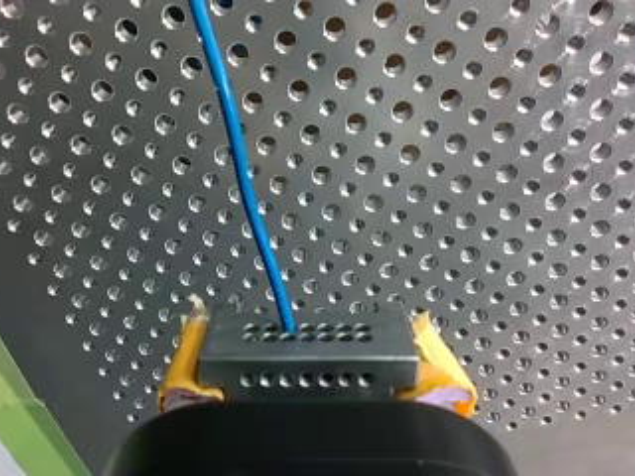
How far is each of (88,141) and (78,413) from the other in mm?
182

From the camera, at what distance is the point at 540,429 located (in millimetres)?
365

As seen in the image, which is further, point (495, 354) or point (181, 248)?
point (495, 354)

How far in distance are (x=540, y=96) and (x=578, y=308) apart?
0.124 meters

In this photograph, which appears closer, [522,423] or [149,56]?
[149,56]

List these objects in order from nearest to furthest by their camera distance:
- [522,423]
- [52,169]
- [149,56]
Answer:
[149,56] < [52,169] < [522,423]

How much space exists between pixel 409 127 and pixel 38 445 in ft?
0.998

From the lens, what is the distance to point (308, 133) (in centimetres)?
26.8

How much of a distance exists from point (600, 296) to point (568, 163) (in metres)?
0.083

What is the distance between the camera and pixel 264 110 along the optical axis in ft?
0.839

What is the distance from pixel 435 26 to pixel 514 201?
3.54 inches

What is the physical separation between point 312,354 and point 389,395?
0.016 metres

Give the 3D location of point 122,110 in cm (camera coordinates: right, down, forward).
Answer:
(-8.4, -5.5, 25.5)

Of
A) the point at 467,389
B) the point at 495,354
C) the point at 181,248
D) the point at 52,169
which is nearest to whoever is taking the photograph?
the point at 467,389

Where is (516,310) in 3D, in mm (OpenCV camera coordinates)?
(105, 38, 318)

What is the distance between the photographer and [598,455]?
378 mm

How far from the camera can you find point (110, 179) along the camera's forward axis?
27.3 centimetres

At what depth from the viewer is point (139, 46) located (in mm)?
241

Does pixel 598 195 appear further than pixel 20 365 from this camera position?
No

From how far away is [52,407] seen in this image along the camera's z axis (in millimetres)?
354

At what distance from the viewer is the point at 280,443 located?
0.252ft

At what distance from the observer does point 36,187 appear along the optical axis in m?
0.274

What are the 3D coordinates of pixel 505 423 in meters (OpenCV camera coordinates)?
(0.113, 0.112, 0.362)
